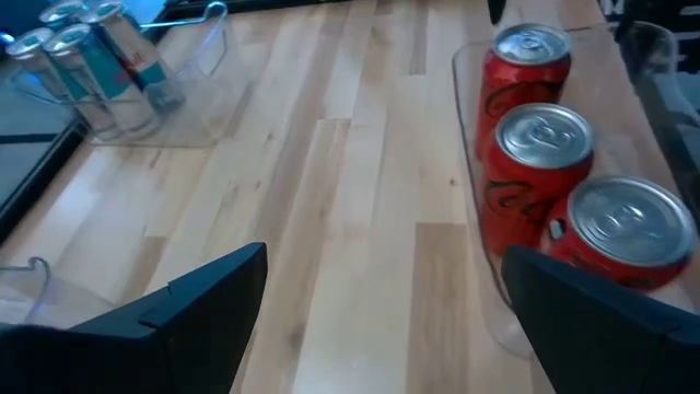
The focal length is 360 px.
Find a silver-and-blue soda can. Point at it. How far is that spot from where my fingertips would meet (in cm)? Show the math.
Where the fingertips would meet: at (386, 262), depth ≈ 11.0 cm
Silver-and-blue soda can: at (107, 16), depth ≈ 41.5 cm
Forward = object depth - fingertip depth = 41.5 - 11.0 = 30.5 cm
Right of the fingertips ≈ -30.1 cm
Down from the fingertips ≈ -23.6 cm
Straight-line distance = √(forward² + right² + down²) = √(30.5² + (-30.1)² + (-23.6)²) = 48.9 cm
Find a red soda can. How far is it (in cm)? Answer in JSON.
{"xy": [618, 233], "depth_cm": 17.7}
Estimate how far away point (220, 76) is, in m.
0.549
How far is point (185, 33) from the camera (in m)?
0.648
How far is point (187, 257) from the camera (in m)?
0.368
